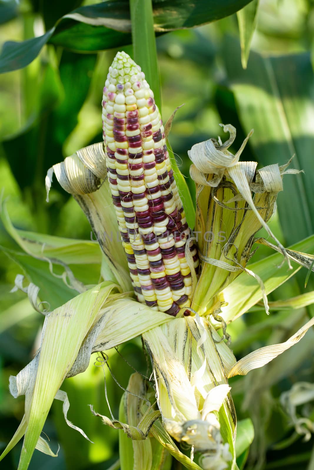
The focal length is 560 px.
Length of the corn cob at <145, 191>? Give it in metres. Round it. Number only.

0.16

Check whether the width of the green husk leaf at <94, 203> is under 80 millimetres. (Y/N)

Y.

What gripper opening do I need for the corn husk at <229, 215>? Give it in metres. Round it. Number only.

0.04

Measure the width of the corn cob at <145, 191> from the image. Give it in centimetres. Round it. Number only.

4

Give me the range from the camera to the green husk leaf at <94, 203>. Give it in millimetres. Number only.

390

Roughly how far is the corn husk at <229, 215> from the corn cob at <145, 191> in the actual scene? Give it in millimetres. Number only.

56

